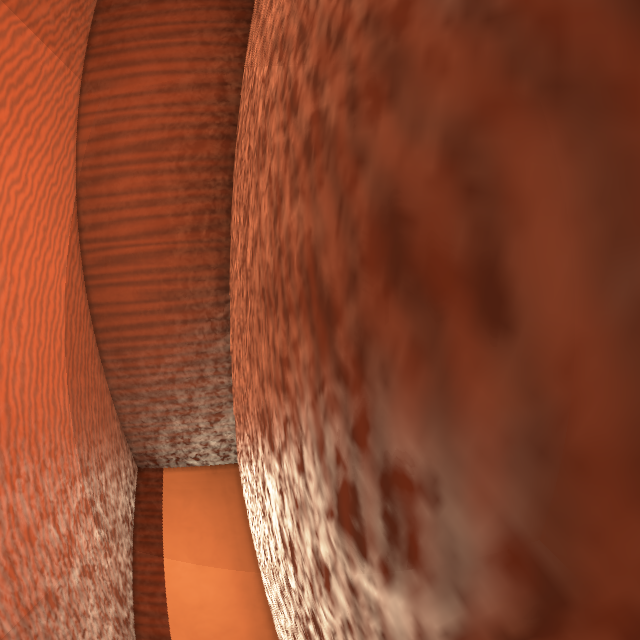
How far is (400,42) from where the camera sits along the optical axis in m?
0.086

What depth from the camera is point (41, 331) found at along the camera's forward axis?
656mm

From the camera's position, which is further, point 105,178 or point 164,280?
point 164,280

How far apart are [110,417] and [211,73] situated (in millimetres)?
1398

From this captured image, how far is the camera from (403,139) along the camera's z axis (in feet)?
0.314

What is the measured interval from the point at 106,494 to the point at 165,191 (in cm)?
114.7

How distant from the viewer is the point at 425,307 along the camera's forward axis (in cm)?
9.3

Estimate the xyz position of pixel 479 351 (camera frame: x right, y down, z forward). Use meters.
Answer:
(0.039, 0.008, 0.073)

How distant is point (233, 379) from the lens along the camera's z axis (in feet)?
4.061

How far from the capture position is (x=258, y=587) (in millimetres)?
1011

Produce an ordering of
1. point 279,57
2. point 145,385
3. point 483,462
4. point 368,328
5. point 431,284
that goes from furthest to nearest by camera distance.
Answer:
point 145,385 > point 279,57 > point 368,328 > point 431,284 > point 483,462

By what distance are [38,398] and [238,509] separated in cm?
109.3

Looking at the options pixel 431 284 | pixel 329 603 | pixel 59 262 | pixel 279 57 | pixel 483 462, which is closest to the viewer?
pixel 483 462

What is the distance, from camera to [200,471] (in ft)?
5.010

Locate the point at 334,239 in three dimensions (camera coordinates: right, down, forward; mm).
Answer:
(7, -41, 161)

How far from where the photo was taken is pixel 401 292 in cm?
10.6

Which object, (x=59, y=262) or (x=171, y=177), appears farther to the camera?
(x=171, y=177)

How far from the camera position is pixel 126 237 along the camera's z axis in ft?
3.194

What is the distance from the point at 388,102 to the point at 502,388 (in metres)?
0.105

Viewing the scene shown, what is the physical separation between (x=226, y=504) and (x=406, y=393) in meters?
1.620

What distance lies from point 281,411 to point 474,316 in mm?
268

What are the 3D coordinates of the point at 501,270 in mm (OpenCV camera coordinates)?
(41, -11, 65)

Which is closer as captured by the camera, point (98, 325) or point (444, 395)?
point (444, 395)
